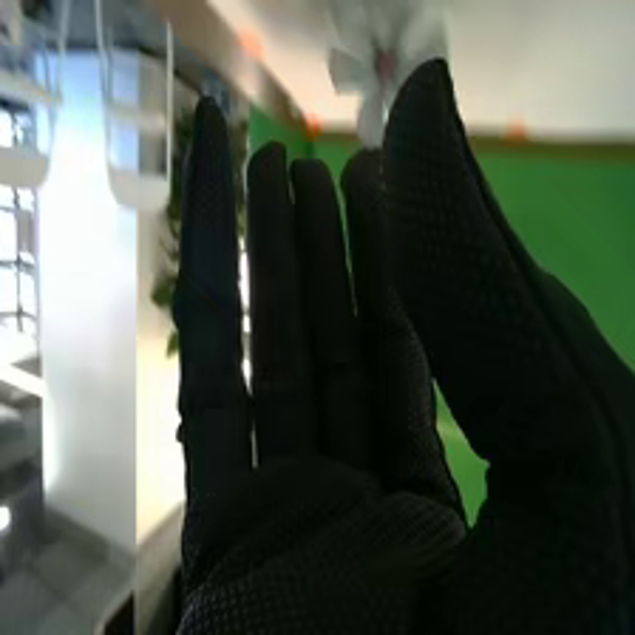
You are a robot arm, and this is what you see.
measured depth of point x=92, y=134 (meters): 2.54
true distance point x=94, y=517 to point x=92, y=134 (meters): 1.82
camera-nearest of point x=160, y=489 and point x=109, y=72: point x=109, y=72
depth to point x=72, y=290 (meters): 2.66
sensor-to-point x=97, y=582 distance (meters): 2.63
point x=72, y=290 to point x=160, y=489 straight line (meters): 1.20
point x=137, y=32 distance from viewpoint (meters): 2.43
